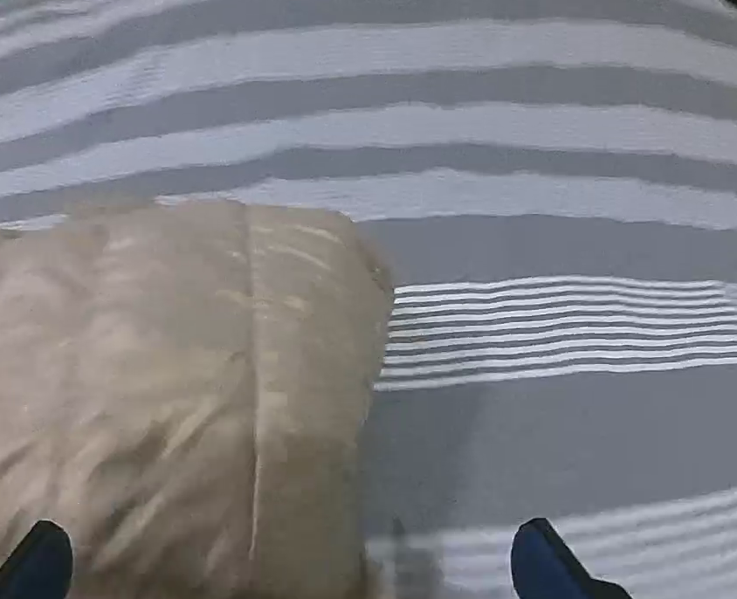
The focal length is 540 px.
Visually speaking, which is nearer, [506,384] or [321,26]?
[506,384]

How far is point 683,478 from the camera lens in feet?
0.70

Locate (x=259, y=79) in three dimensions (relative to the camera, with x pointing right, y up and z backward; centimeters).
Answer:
(-11.8, 26.0, -58.7)

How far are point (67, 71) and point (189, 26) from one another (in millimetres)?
190

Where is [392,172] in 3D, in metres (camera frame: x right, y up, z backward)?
(0.022, 0.108, -0.450)

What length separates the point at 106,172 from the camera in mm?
476

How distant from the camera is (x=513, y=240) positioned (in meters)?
0.37

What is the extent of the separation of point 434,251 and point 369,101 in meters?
0.27

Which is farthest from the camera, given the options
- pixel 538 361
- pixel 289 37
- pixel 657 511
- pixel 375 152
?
pixel 289 37

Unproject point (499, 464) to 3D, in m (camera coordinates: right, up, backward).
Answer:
(0.058, -0.069, -0.221)

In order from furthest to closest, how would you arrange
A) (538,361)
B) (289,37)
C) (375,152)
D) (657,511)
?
(289,37), (375,152), (538,361), (657,511)

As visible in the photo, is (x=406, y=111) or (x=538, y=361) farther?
(x=406, y=111)

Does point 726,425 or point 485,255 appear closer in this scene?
point 726,425

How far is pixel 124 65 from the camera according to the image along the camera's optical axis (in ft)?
2.10

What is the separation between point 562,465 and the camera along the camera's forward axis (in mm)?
221

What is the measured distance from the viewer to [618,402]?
253mm

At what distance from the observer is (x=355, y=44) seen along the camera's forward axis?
2.105 feet

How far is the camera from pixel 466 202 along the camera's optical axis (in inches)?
16.40

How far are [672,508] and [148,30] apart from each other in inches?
33.14

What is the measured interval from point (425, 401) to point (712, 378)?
177 millimetres

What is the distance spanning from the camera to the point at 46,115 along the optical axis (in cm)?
57.2

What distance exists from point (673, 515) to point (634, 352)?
4.18 inches

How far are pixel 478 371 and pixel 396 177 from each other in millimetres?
222
